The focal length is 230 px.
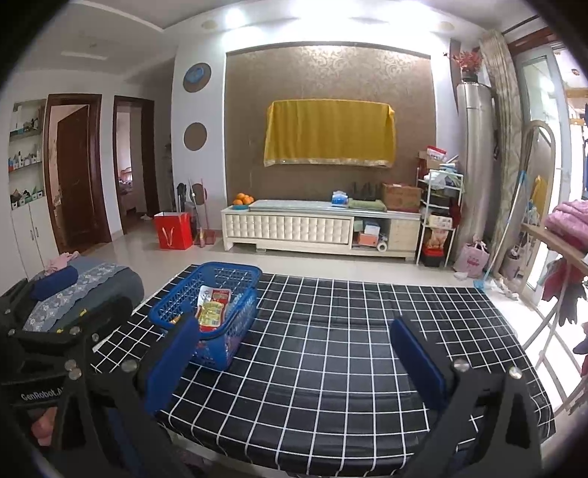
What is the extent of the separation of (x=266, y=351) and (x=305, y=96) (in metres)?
2.06

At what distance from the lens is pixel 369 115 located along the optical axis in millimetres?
1706

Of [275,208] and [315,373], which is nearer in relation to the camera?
[315,373]

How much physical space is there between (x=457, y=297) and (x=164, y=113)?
4.00m

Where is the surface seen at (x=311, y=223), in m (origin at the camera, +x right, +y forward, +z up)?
(0.141, 1.845, 0.128)

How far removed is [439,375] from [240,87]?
8.060 feet

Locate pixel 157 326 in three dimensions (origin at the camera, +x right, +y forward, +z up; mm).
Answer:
(-252, 344, -157)

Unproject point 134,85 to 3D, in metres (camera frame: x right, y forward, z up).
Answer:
(-2.407, 2.223, 2.366)

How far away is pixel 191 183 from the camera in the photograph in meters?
2.25

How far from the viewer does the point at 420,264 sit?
174.9 centimetres

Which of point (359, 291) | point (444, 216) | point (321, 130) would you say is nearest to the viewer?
point (359, 291)

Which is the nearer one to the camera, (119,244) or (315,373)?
(315,373)

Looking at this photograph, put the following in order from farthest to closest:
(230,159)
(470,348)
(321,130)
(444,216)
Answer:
(230,159)
(321,130)
(444,216)
(470,348)

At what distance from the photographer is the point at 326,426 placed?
0.921 feet

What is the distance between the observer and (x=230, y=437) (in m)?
0.25

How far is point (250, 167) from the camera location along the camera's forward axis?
2130mm

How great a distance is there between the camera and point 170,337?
3.42 inches

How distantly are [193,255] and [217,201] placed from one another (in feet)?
2.10

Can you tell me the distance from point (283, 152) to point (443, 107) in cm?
161.9

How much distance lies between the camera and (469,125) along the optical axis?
1.29m

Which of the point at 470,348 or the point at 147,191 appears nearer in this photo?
the point at 470,348

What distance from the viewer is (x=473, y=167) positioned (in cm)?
138.6

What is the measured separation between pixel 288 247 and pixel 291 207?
13.33 inches
